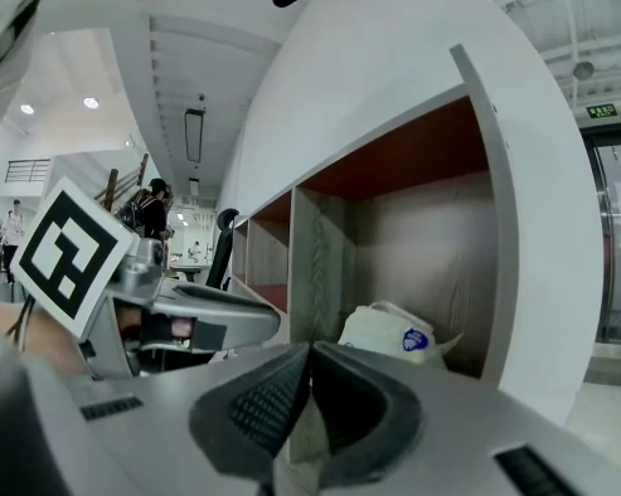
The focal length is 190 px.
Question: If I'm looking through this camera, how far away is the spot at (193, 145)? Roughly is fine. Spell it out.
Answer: Seven feet.

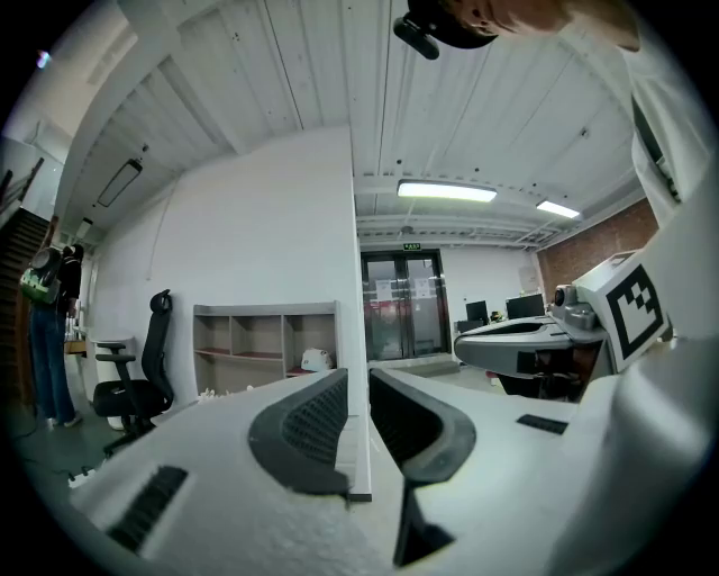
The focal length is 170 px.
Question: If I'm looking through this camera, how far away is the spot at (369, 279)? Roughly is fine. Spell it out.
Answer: Twelve feet.

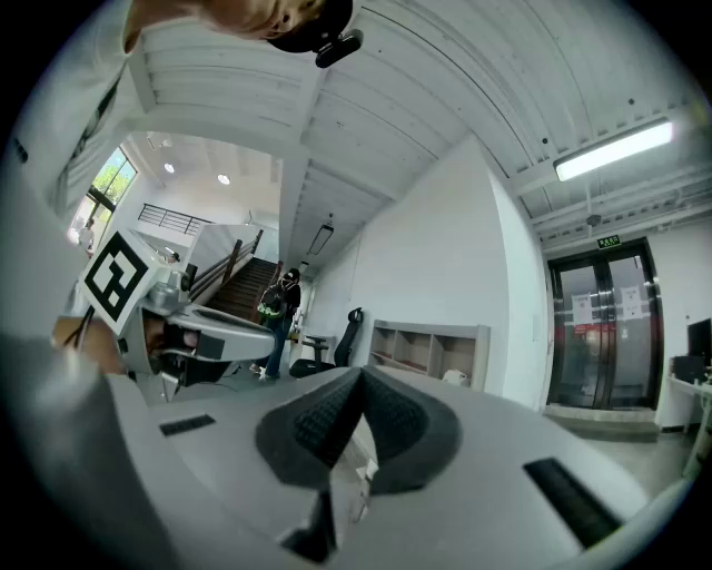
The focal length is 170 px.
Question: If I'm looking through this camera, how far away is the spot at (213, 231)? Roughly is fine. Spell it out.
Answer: Nine feet.

